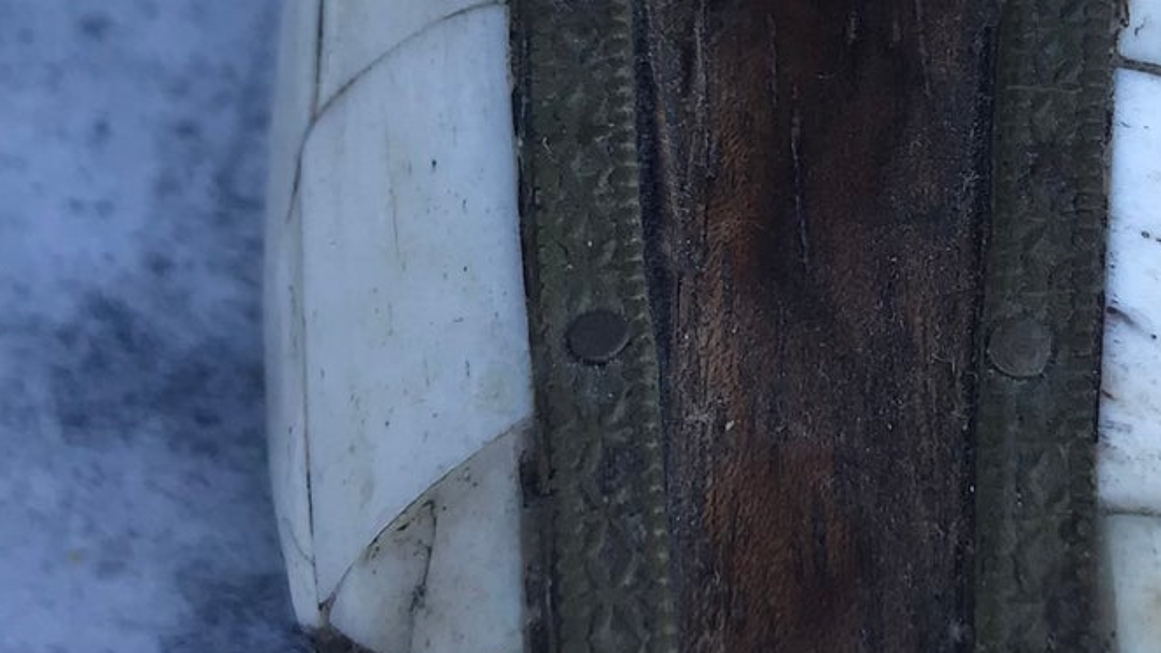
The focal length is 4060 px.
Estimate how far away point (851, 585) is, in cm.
22.2
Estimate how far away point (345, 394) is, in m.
0.234
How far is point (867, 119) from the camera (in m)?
0.232
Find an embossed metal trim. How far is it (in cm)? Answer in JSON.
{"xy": [589, 349], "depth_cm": 22.4}
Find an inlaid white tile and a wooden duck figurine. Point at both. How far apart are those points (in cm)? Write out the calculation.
Inlaid white tile: at (407, 280), depth ≈ 23.2 cm
Wooden duck figurine: at (836, 51), depth ≈ 23.4 cm
Difference across the image ≈ 2.8 cm
Depth difference = 23.4 - 23.2 = 0.2 cm
Straight-line distance = √(difference across the image² + depth difference²) = √(2.8² + 0.2²) = 2.8 cm
